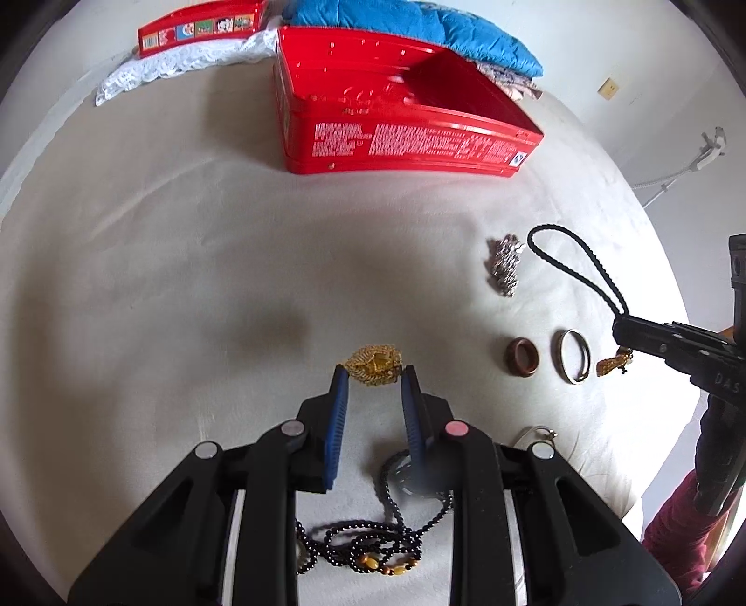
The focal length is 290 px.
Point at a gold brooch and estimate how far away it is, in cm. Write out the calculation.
Position in the image: (375, 364)
Opposite edges: (372, 345), (373, 386)
Apparent size = sqrt((373 - 372)^2 + (386 - 345)^2) = 41 px
True size ≈ 1.9 cm
Distance from the camera = focal length * true size / apparent size = 290 * 1.9 / 41 = 13.4 cm
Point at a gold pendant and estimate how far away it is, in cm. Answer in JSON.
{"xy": [611, 365], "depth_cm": 14.6}
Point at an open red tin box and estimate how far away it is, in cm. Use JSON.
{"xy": [400, 125], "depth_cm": 17.9}
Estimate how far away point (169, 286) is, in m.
0.14
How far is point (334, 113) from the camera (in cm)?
15.4
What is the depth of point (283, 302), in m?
0.16
